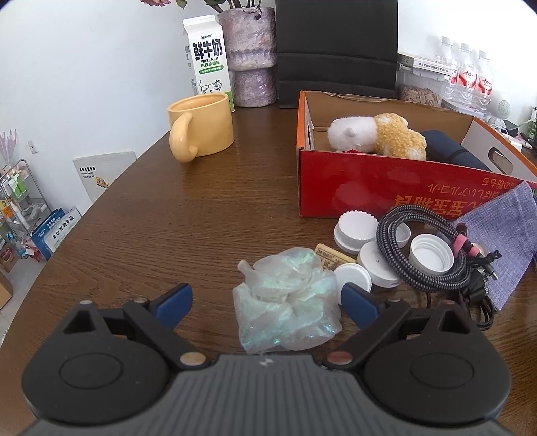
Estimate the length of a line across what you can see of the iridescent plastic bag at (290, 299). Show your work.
Physical span ~ 5.7 cm
Edge pixels: (234, 306), (337, 294)
Apparent span = sqrt((337 - 234)**2 + (306 - 294)**2) = 104 px
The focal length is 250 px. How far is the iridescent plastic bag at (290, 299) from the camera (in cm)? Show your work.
Distance = focal length * physical span / apparent span = 250 * 5.7 / 104 = 13.7 cm
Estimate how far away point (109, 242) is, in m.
0.230
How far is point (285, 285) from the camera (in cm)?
12.8
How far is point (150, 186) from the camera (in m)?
0.306
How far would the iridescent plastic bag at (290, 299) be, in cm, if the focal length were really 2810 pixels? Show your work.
Distance = focal length * physical span / apparent span = 2810 * 5.7 / 104 = 154.0 cm
